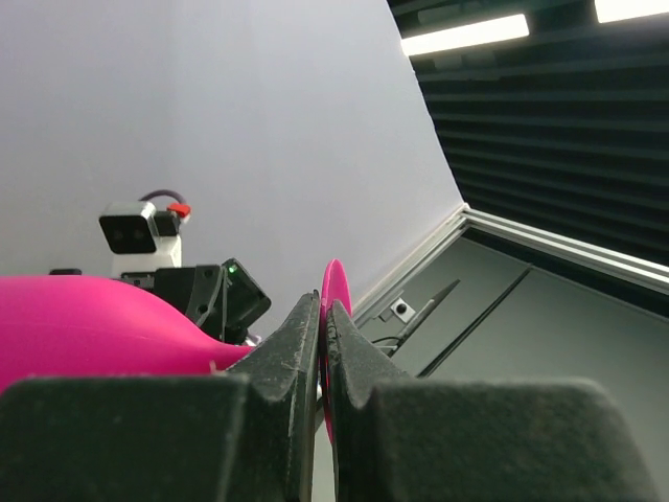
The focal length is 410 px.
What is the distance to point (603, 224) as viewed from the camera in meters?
2.573

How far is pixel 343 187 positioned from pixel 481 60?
2.150 metres

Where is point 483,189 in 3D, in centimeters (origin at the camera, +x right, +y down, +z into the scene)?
(125.7, -51.3, 328.6)

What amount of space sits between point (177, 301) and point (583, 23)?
229.6cm

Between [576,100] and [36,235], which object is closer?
[36,235]

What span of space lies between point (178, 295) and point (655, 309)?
10.655 ft

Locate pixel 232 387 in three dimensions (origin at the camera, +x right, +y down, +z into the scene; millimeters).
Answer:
(-8, 12, 35)

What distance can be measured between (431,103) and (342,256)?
102.68 inches

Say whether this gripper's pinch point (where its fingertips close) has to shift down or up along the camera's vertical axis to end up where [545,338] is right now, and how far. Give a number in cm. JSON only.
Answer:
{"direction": "down", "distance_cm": 57.9}

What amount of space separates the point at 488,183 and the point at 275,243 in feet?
9.210

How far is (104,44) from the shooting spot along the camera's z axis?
0.593 meters

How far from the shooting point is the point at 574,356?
2689 millimetres

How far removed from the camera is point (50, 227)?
64.5 centimetres

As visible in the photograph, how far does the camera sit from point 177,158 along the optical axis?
683mm

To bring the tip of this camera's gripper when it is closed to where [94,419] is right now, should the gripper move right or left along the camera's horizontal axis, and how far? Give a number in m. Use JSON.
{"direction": "left", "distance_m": 0.016}

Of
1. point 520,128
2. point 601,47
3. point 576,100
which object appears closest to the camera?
point 601,47

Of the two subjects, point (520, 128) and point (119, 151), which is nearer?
point (119, 151)

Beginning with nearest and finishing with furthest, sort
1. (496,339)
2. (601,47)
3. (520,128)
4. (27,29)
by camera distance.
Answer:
(27,29)
(601,47)
(520,128)
(496,339)

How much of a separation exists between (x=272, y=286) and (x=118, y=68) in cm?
46.2

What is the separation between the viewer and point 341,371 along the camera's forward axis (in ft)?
0.263

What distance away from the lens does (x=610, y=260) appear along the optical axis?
70.0 cm

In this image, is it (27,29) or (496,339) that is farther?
(496,339)

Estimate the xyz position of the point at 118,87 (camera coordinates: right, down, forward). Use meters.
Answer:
(-0.317, -0.253, 0.617)

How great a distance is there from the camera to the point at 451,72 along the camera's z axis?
8.913 ft

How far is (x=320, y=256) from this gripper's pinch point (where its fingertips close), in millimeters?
719

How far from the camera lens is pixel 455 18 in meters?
2.313

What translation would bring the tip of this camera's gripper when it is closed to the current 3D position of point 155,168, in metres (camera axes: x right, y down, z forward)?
(-0.283, -0.159, 0.526)
